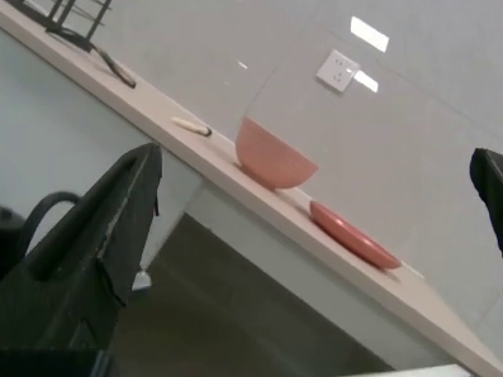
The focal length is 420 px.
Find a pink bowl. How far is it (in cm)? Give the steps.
Pixel: (274, 163)
Endpoints: (237, 139), (301, 183)
Size in the image = sqrt((301 - 237)**2 + (183 - 139)**2) = 78 px
Physical size ~ 12.0 cm
Depth = focal length * physical size / size in the image = 420 * 12.0 / 78 = 64.6 cm
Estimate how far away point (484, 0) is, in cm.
102.8
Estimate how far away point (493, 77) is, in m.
1.017
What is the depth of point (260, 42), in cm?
111.5
